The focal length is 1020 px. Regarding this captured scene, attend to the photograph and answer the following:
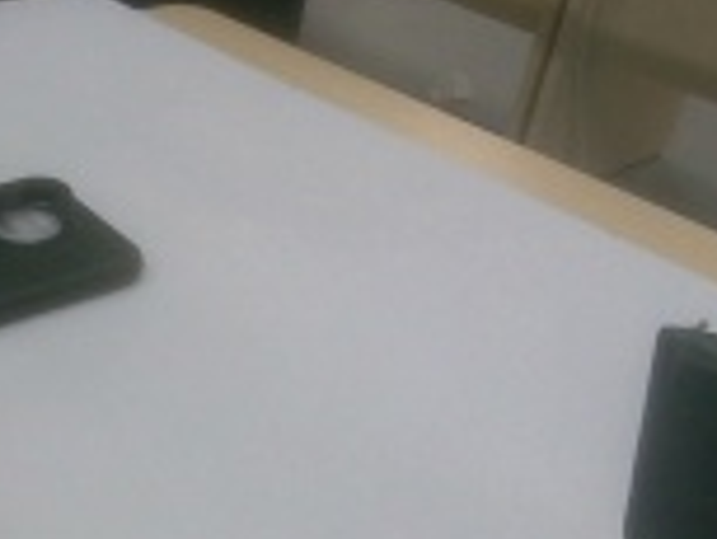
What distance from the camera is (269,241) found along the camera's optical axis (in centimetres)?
43.6

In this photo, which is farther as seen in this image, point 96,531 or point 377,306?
point 377,306

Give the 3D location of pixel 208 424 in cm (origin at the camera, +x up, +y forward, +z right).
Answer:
(-5.0, 32.7, -4.9)

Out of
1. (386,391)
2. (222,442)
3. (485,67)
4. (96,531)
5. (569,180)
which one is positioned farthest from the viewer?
(485,67)

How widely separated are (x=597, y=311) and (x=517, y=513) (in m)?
0.136

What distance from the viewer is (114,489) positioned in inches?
11.47

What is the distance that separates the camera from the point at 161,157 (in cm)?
48.7

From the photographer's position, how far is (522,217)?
0.501 meters

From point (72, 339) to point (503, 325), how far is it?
16.8 cm

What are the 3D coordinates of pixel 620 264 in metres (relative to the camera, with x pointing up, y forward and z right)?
(0.001, 0.475, 0.111)

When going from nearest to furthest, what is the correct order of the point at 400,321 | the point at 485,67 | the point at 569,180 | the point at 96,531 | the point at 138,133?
1. the point at 96,531
2. the point at 400,321
3. the point at 138,133
4. the point at 569,180
5. the point at 485,67

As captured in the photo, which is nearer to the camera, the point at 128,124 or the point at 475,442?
the point at 475,442

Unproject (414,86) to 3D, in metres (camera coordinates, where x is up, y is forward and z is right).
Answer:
(0.426, 2.481, 0.119)

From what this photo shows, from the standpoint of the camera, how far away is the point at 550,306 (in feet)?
1.426

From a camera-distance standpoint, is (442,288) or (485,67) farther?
(485,67)

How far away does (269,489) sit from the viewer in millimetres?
306

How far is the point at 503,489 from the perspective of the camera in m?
0.330

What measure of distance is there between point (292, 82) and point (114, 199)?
9.00 inches

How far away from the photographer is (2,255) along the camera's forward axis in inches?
14.62

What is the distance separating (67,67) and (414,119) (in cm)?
20.6

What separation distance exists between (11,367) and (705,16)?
157.3 centimetres

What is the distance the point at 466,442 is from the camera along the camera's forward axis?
0.346 meters

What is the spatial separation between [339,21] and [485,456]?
8.131ft
